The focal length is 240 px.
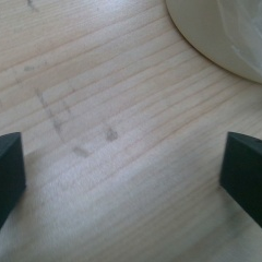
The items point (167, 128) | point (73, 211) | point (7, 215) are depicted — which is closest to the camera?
point (7, 215)

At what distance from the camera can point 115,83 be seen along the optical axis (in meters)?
0.128

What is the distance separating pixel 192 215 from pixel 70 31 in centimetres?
11.9

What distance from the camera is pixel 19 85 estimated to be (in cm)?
11.8

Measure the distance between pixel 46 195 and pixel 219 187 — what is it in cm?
7.9

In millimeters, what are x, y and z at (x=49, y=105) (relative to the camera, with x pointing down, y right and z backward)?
(-13, -42, -117)

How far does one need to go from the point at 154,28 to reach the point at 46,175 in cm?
10.8

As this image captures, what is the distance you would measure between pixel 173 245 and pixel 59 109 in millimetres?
81

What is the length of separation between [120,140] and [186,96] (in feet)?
0.145

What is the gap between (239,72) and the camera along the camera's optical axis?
0.136 m

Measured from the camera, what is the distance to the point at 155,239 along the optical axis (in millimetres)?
101

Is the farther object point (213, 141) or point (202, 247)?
point (213, 141)

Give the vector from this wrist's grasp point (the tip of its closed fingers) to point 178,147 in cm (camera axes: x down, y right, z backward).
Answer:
(0.1, 2.9, -0.5)

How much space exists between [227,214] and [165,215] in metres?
0.028

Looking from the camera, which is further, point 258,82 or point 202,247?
point 258,82

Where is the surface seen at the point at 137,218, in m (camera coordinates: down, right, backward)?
(0.038, 0.002, -0.103)

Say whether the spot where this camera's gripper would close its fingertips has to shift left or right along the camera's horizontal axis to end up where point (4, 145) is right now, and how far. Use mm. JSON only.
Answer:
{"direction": "left", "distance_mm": 36}

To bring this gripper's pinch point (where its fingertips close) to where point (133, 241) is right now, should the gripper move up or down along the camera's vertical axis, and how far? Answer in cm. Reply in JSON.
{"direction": "down", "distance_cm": 3.8}

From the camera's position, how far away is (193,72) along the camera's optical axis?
13.9cm

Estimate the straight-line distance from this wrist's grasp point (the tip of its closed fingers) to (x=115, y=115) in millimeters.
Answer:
17

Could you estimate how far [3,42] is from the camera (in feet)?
0.418

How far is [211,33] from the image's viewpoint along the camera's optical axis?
0.423ft

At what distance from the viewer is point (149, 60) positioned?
0.138 meters

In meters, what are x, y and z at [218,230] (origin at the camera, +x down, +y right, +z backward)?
(0.043, 0.037, -0.107)

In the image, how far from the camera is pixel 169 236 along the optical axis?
0.102 m

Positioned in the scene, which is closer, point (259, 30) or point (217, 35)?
point (259, 30)

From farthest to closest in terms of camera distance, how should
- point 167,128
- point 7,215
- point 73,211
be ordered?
point 167,128, point 73,211, point 7,215
